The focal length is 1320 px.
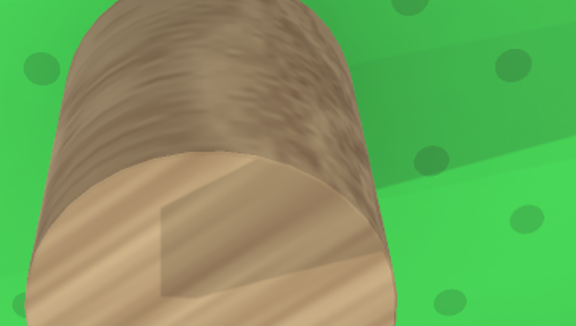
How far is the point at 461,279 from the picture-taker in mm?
233

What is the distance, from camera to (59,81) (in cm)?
21.0

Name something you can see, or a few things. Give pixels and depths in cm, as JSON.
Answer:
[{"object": "cylinder", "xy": [209, 222], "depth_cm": 15.7}]

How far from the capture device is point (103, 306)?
0.16 meters

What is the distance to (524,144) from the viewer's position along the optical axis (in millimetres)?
220
